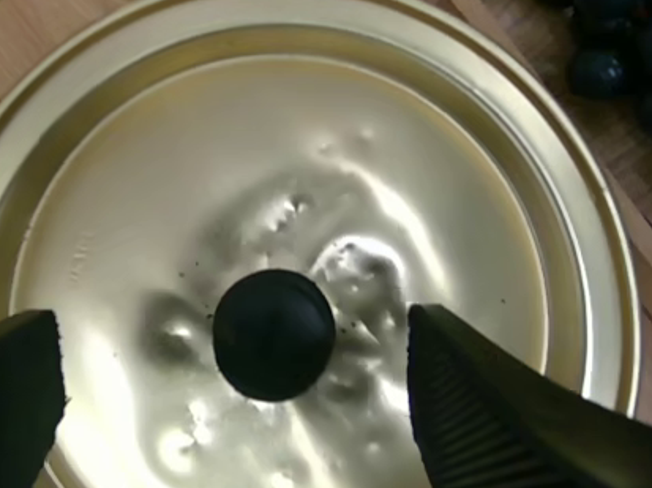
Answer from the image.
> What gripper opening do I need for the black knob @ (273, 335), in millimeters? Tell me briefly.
The black knob @ (273, 335) has a width of 25 millimeters.
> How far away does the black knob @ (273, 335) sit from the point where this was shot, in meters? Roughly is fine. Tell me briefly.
The black knob @ (273, 335) lies at roughly 0.12 meters from the camera.
